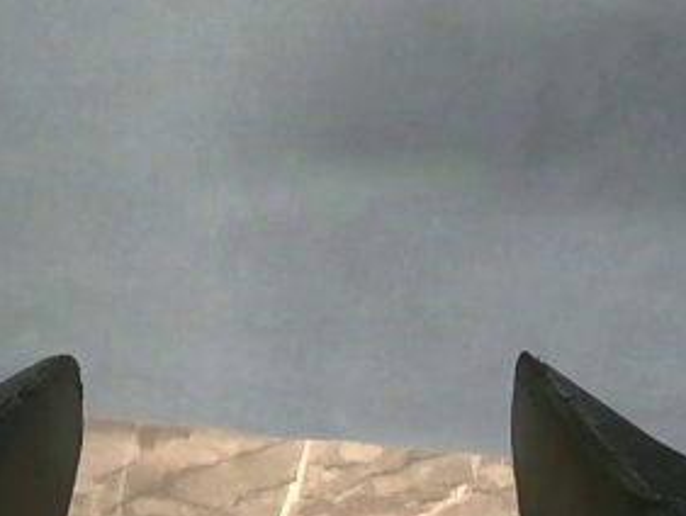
Question: If I'm looking through this camera, how far away is the surface at (161, 351)?
[A] 10.5 cm
[B] 21.7 cm
Answer: B

Question: farther from camera: the surface at (616, 227) or the surface at (531, 388)?
[A] the surface at (616, 227)
[B] the surface at (531, 388)
Answer: A

Question: Answer this for the image: the surface at (222, 10) closer to the camera than the surface at (341, 334)?
[A] Yes
[B] No
Answer: A

Question: Tell me the distance from the camera to the surface at (183, 247).
[A] 59.0 cm
[B] 20.5 cm
[C] 34.8 cm
Answer: B

